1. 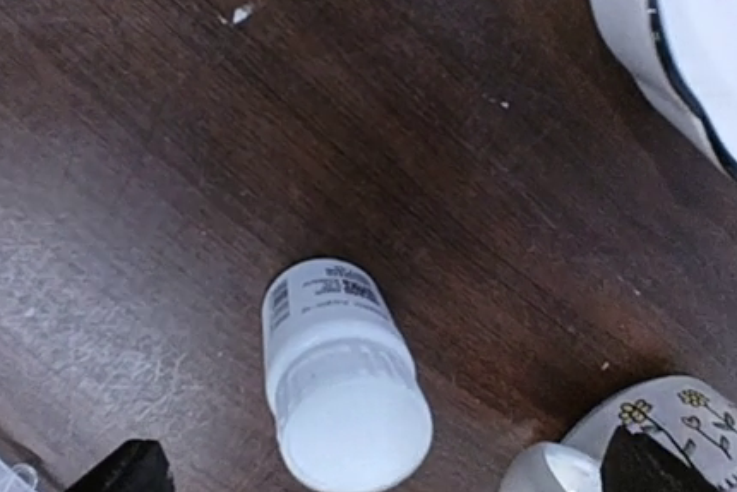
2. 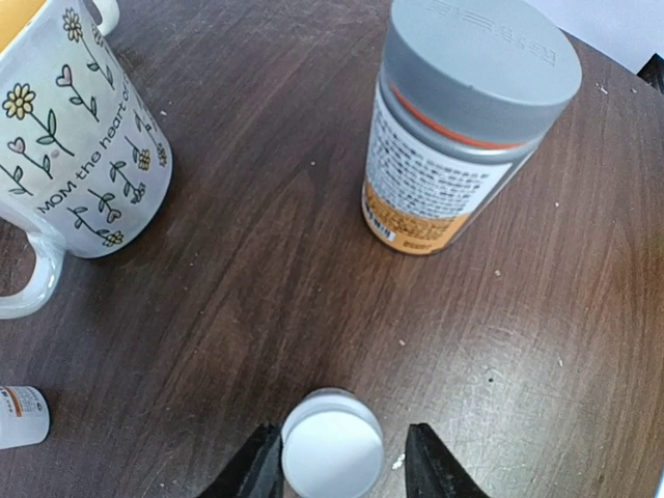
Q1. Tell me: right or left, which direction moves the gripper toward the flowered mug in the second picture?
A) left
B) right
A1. A

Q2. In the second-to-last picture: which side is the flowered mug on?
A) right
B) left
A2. A

